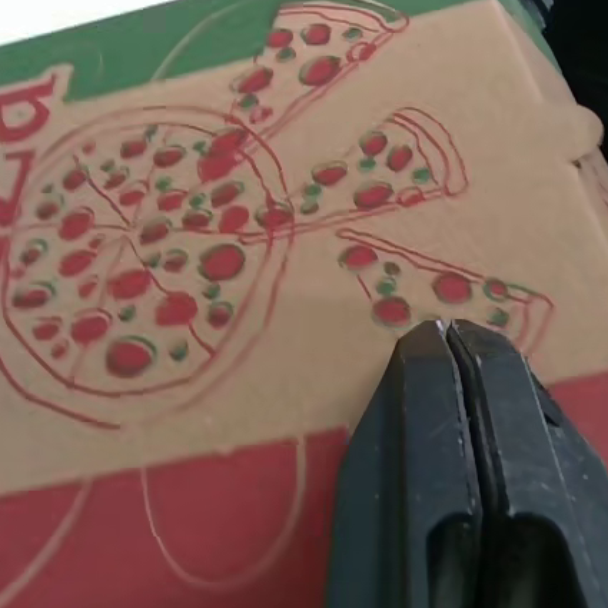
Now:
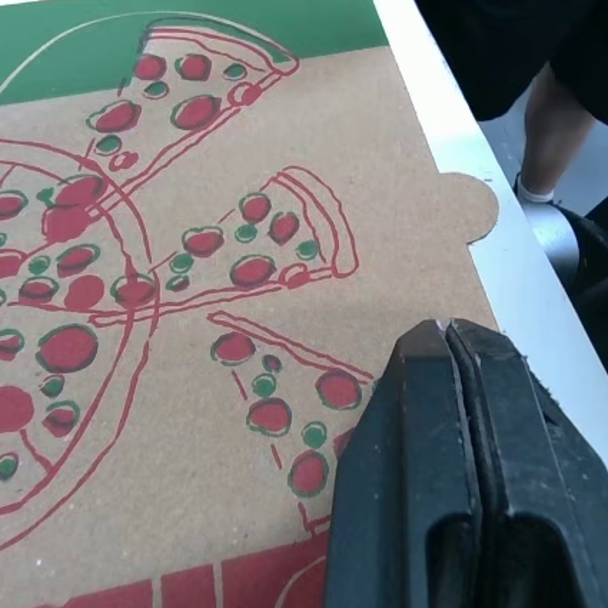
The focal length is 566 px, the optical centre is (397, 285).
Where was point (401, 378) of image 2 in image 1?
on the gripper
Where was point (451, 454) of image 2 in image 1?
on the gripper
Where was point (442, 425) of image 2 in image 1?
on the gripper
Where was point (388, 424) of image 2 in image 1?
on the gripper
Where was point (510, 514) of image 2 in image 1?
on the gripper
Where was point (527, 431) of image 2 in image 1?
on the gripper
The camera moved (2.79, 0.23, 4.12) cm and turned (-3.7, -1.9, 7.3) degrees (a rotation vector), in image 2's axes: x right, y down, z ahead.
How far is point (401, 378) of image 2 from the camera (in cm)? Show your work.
In image 1: it moves with the camera, so can't triangulate
Estimated depth ≈ 7.2 cm
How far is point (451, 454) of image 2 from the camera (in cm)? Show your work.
In image 1: it moves with the camera, so can't triangulate
Estimated depth ≈ 6.2 cm
